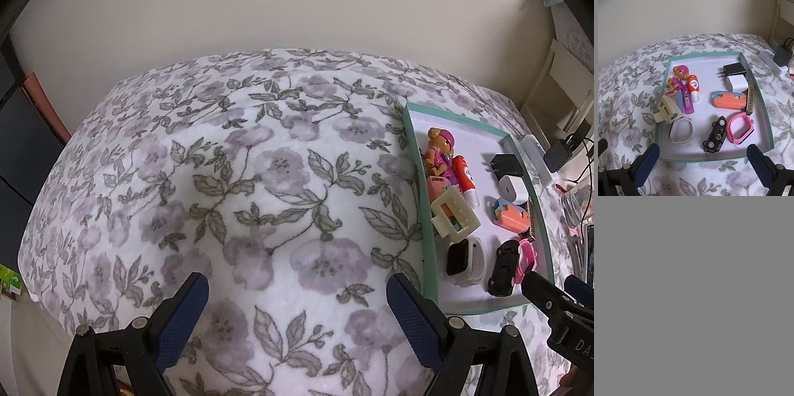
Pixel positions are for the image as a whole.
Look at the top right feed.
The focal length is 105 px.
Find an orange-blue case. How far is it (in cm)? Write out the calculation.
Pixel: (728, 101)
Opposite edges: (713, 98), (746, 101)
Size in the image = √((746 − 713)² + (101 − 98)²) = 33 px
Physical size ≈ 7.0 cm
Distance from the camera = focal length × physical size / size in the image = 105 × 7.0 / 33 = 22.3 cm
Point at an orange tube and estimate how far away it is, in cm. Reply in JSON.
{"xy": [694, 87], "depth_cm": 23.7}
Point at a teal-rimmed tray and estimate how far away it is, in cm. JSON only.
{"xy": [769, 129], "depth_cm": 17.8}
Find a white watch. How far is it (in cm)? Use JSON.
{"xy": [681, 131], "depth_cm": 21.8}
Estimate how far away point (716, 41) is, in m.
0.361
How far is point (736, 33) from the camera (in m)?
0.402
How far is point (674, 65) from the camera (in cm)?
31.2
